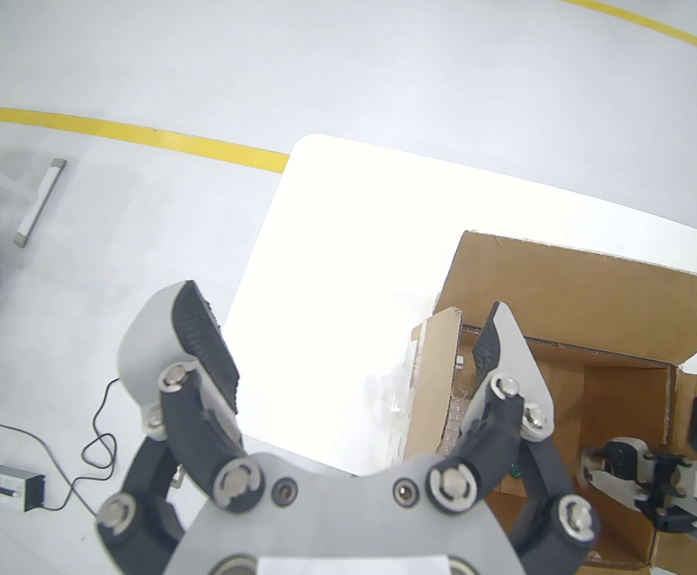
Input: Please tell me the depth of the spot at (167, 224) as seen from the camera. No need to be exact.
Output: 1.28 m
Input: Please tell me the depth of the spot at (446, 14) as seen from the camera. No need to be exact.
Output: 1.45 m
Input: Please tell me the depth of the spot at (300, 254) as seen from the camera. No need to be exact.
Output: 0.54 m
